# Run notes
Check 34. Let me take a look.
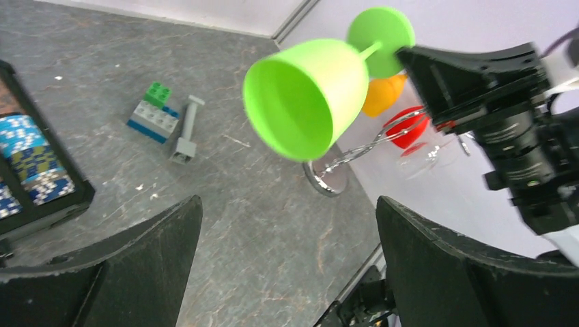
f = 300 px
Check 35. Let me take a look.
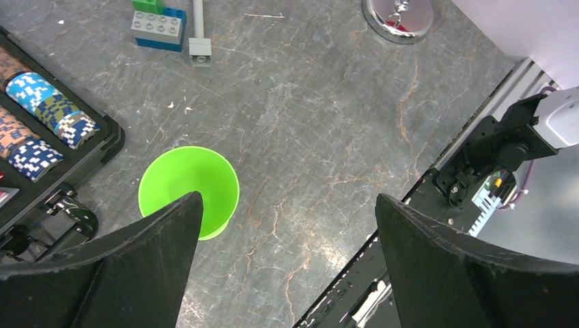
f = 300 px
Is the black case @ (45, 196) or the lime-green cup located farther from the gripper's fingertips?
The black case

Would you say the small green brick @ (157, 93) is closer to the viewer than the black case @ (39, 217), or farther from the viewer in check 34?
Farther

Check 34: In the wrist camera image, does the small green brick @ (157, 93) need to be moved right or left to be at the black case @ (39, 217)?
Left

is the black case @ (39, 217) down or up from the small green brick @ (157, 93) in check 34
Down

